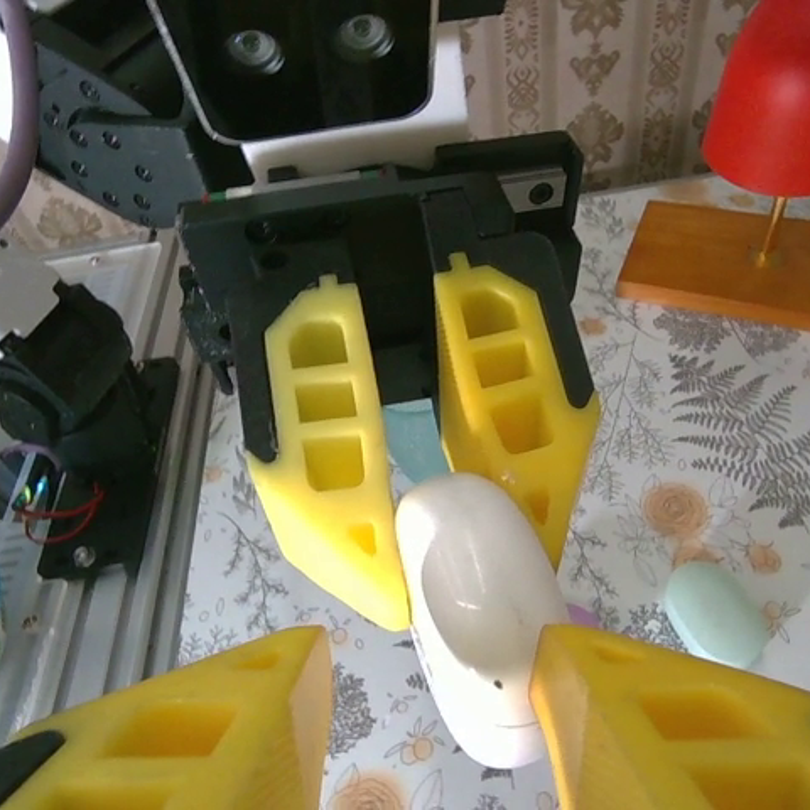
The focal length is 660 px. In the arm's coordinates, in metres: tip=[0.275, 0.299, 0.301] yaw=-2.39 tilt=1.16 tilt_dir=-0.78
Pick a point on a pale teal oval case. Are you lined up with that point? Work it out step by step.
Pale teal oval case: at (714, 611)
Going straight down, the gripper lands at: (440, 656)
Error right in the picture ≈ 0.126 m
Error up in the picture ≈ 0.111 m
Picture right, in the arm's axes = (cos(yaw), sin(yaw)) = (cos(-2.39), sin(-2.39)) = (-0.731, -0.683)
Picture up, in the arm's axes = (-sin(yaw), cos(yaw)) = (0.683, -0.731)
Move = error right × picture right + error up × picture up = 0.126 × (-0.731, -0.683) + 0.111 × (0.683, -0.731) = (-0.016, -0.167) m
Goal = tip + move = (0.275, 0.299) + (-0.016, -0.167) = (0.259, 0.132) m
Distance to move = √((-0.016)² + (-0.167)²) = 0.168 m
Lined up (within 0.02 m)? 0.168 ≥ 0.02, so no
